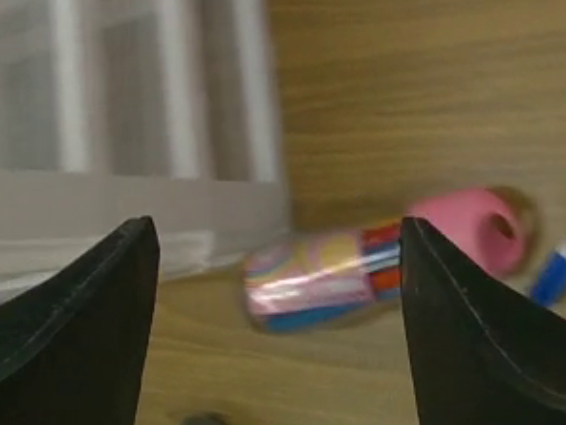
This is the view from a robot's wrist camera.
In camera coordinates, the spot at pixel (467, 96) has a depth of 35.1 centimeters.
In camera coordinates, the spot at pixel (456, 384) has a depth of 9.7 centimeters.
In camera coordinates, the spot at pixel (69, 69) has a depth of 28.6 centimeters.
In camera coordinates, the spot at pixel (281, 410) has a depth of 40.6 centimeters.
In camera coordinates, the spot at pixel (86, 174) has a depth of 28.2 centimeters.
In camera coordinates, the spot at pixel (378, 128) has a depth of 37.5 centimeters.
